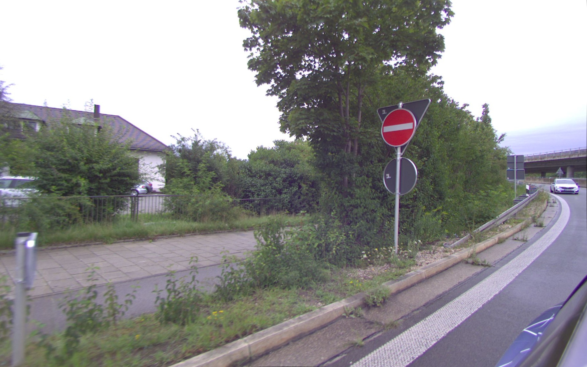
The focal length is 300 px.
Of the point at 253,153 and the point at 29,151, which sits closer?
the point at 29,151

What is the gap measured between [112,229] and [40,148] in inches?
106

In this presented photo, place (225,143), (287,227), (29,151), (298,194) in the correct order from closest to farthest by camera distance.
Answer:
(29,151), (287,227), (225,143), (298,194)

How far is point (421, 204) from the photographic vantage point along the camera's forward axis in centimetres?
837

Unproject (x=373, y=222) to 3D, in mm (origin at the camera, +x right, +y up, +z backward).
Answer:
(1844, -891, -6686)

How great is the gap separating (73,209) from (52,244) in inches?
84.0

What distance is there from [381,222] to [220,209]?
5.63 metres

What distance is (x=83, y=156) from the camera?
828 cm

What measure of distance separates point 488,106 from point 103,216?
2478 centimetres

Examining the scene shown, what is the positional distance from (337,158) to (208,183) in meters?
7.03

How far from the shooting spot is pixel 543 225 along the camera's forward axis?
10381 millimetres

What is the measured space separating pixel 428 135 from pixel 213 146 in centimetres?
814

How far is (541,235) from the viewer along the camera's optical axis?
28.3 ft

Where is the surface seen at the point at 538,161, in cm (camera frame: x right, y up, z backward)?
(6142, 449, -7491)

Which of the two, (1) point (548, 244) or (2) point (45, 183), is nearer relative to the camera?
(1) point (548, 244)

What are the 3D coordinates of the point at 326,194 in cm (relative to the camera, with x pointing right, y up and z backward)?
(84, -31, -684)

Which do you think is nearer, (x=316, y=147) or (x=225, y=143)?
(x=316, y=147)

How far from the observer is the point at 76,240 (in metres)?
6.93

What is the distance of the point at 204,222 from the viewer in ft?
32.8

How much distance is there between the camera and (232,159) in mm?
13873

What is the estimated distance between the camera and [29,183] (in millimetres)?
8579

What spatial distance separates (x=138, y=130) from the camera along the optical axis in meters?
37.3

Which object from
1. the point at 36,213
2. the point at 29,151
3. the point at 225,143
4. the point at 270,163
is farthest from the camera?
the point at 270,163
